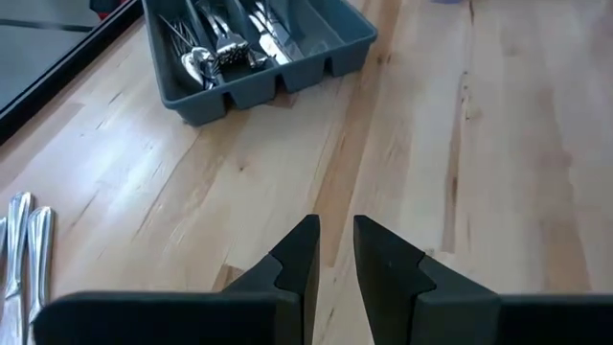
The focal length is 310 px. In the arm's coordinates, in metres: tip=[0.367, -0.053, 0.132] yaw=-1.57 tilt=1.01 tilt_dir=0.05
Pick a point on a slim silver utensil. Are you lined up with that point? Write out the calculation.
Slim silver utensil: pixel (20, 204)
Where the gripper would land, going straight down: (340, 321)
Offset right in the image ~ -0.304 m
Offset up in the image ~ 0.108 m
Image right, in the arm's axes = (cos(yaw), sin(yaw)) = (cos(-1.57), sin(-1.57)) = (0.001, -1.000)
Image up, in the arm's axes = (-sin(yaw), cos(yaw)) = (1.000, 0.001)
Move = offset right * image right + offset up * image up = -0.304 * (0.001, -1.000) + 0.108 * (1.000, 0.001) = (0.108, 0.304) m
Goal = tip + move = (0.367, -0.053) + (0.108, 0.304) = (0.475, 0.251) m
Length of the move = sqrt(0.108**2 + 0.304**2) = 0.323 m
Lined up (within 0.02 m)? 0.323 >= 0.02, so no
